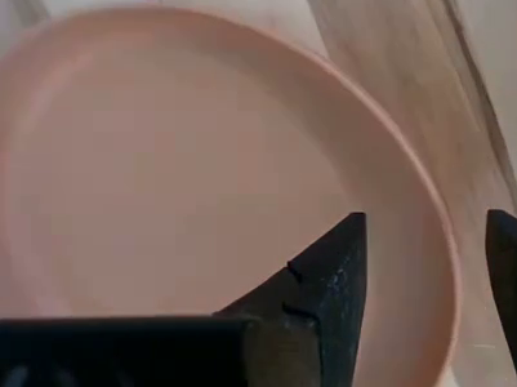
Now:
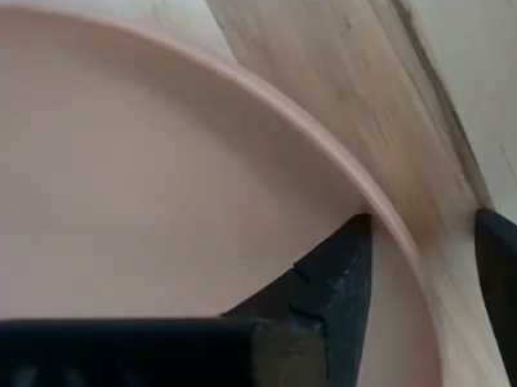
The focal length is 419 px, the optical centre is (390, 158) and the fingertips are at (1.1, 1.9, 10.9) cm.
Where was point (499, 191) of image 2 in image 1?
out of view
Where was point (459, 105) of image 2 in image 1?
[493, 96]
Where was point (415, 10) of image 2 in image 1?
[466, 25]
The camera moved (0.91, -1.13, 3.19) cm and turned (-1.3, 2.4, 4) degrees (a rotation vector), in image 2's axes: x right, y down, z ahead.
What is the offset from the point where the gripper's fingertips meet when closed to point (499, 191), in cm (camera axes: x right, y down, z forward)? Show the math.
Same point in image 1: out of view, so can't triangulate
Depth by eye ≈ 10.7 cm
Right of the camera = (x − centre x) × depth / focal length = (499 − 390) × 10.7 / 419 = 2.8 cm
Down from the camera = (y − centre y) × depth / focal length = (191 − 158) × 10.7 / 419 = 0.8 cm
From the fingertips = (right, down, depth) − fingertips = (2.8, 0.8, 10.7) − (1.1, 1.9, 10.9) = (1.7, -1.1, -0.2) cm
Between the fingers? maybe
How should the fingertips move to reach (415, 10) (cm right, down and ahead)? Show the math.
Same point in image 1: (466, 25)
Lens distortion: small
Corrected for the turn = (466, 25) rotated by (1.3, -2.4, -4) degrees = (439, 11)
Disparity in x = 439 − 415 = 24 px
Pixels from centre = 439 − 390 = 49 px
Depth = (focal length × move right − pixels from centre × move ahead) / disparity = (419 × 0.91 − 49 × 3.19) / 24 = (381.29 − 156.31) / 24 = 224.98 / 24 = 9.4 cm
Right of the camera = (x − centre x) × depth / focal length = (415 − 390) × 9.4 / 419 = 0.6 cm
Down from the camera = (y − centre y) × depth / focal length = (10 − 158) × 9.4 / 419 = -3.3 cm
From the fingertips = (right, down, depth) − fingertips = (0.6, -3.3, 9.4) − (1.1, 1.9, 10.9) = (-0.5, -5.2, -1.5) cm
Between the fingers? no
